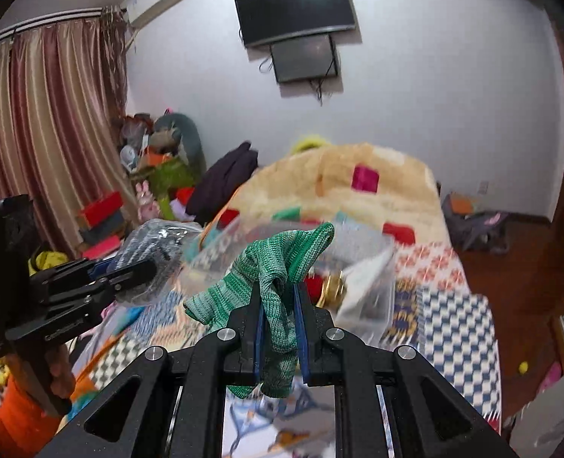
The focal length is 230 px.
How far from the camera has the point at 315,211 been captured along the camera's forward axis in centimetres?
60.6

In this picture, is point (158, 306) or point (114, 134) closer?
point (158, 306)

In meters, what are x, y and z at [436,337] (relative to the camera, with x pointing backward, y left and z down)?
(-0.233, -0.203, 0.140)

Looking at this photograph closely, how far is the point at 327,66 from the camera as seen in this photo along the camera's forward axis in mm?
1139

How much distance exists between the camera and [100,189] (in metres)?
1.464

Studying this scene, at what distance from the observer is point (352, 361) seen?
64 mm

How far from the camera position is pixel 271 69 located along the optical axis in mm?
1311

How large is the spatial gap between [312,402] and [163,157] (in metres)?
1.818

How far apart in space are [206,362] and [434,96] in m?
1.640

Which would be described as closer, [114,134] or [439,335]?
[439,335]

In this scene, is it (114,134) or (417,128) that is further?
(114,134)

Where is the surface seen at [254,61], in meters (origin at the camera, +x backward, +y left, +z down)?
(-1.304, 0.183, -1.159)

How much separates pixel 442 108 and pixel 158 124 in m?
2.176

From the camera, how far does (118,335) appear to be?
43.9cm

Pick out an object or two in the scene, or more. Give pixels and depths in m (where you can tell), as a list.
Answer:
- clear plastic container (363,285)
- green knitted cloth (279,270): 0.114 m
- patterned bedspread (453,304): 0.268 m

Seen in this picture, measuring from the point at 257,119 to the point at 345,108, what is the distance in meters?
0.623

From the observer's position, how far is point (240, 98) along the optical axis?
149.4 cm

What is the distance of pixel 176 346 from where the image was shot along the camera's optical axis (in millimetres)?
267
